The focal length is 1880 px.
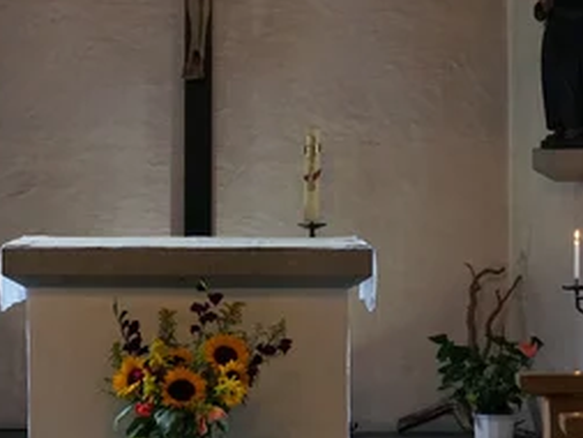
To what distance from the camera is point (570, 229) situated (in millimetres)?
9165

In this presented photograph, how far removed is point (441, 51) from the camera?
31.4ft

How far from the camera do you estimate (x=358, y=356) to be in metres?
9.62

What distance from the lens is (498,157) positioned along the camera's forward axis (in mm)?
9600

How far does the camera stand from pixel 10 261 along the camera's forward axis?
6771mm

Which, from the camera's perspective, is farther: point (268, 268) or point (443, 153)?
point (443, 153)

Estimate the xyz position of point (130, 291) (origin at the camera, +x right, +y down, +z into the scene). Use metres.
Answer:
(-0.58, 0.26, 6.80)

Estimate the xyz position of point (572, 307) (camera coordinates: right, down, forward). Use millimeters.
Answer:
(1347, 424, 9116)

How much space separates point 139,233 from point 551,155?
215 cm

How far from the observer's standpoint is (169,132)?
959 centimetres

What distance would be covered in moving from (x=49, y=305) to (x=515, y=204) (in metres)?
3.42

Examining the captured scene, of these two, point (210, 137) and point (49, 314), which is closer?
point (49, 314)

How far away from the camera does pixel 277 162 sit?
31.5 feet

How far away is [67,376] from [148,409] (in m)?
0.50

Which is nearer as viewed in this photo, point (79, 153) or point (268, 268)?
point (268, 268)

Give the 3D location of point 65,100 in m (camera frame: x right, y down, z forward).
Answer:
(-1.16, -0.61, 9.58)

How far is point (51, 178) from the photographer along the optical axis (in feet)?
31.5

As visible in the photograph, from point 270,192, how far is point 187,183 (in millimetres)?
437

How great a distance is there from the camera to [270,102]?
31.4ft

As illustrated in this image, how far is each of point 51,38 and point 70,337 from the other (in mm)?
3089

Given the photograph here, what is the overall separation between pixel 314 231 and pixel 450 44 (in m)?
1.37
